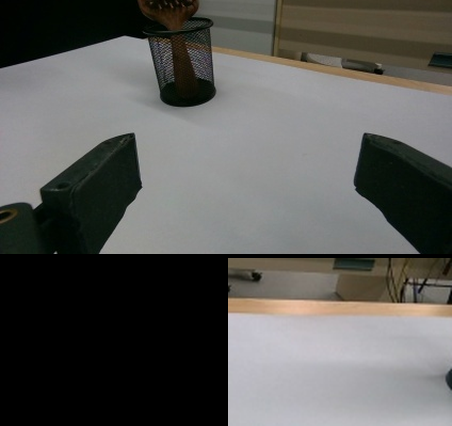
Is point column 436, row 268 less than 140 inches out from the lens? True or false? True
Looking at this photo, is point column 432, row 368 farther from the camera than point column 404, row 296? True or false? False
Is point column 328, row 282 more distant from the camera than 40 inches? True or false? True
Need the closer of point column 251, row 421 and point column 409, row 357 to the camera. Point column 251, row 421
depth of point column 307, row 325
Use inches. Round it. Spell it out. Eighteen inches
